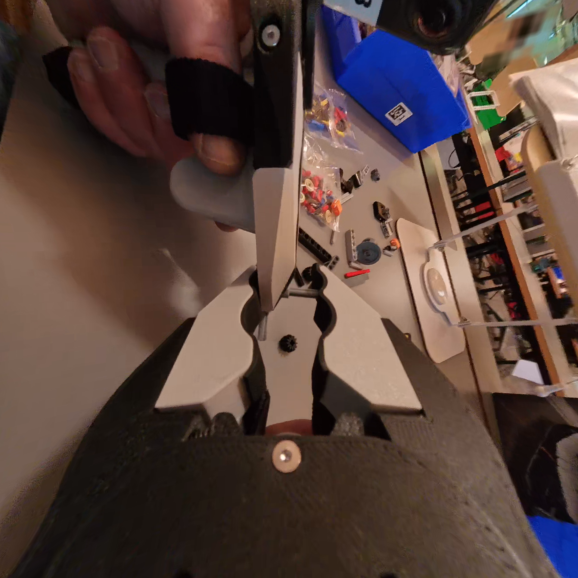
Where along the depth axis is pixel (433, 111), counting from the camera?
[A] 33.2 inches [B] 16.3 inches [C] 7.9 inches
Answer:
[B] 16.3 inches
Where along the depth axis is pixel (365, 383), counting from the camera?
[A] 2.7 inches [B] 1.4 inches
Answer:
[A] 2.7 inches
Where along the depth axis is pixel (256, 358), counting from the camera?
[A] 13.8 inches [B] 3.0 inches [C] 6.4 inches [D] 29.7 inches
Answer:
[B] 3.0 inches
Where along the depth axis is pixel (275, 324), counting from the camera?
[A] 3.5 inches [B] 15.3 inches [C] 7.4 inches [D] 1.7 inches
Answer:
[C] 7.4 inches
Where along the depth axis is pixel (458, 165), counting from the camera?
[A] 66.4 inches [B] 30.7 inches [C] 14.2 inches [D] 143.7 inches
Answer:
[A] 66.4 inches
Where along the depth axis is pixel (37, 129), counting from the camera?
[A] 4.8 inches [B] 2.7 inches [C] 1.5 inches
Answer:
[A] 4.8 inches
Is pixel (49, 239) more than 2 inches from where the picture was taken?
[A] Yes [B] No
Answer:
[A] Yes
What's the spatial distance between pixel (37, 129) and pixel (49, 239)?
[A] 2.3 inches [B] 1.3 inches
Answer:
[A] 2.3 inches
